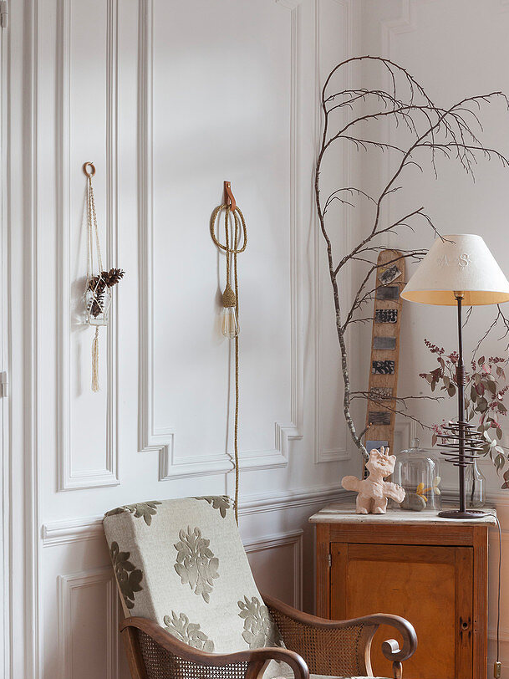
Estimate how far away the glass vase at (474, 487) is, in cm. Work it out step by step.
Edges: (475, 462), (474, 507)
Real size ~ 18.1 cm
Size in the image = sqrt((475 - 474)**2 + (507 - 462)**2) = 45 px
Focal length ~ 880 px
Distance from the camera = focal length * real size / size in the image = 880 * 18.1 / 45 = 354.0 cm
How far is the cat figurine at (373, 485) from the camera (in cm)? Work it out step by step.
Edges: (372, 449), (400, 503)
Real size ~ 22.9 cm
Size in the image = sqrt((400 - 372)**2 + (503 - 449)**2) = 61 px
Distance from the camera = focal length * real size / size in the image = 880 * 22.9 / 61 = 330.4 cm
